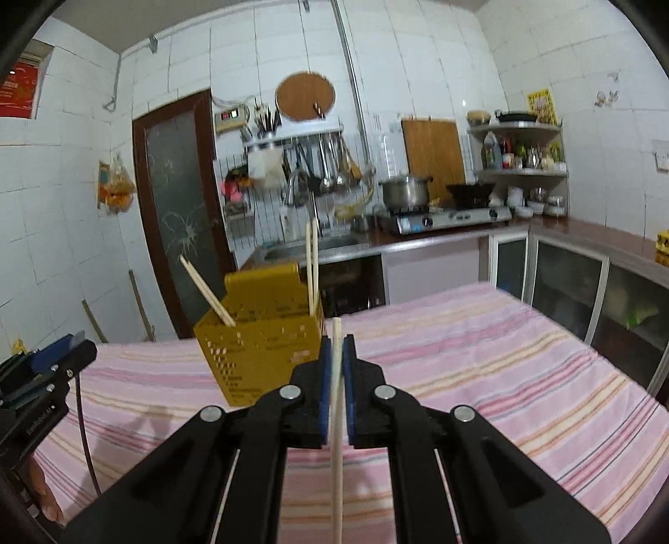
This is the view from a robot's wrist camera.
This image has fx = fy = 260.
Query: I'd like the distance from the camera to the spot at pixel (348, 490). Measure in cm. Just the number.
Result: 17.6
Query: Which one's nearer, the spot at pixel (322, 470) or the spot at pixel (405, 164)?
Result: spot at pixel (322, 470)
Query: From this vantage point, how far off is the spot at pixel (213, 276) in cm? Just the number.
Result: 160.5
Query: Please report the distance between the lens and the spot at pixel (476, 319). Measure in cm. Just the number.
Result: 40.1
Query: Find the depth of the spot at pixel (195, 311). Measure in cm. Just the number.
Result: 166.7
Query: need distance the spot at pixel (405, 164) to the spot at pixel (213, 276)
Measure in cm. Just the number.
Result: 147.1
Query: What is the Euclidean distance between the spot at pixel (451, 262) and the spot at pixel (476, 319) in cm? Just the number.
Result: 86.0
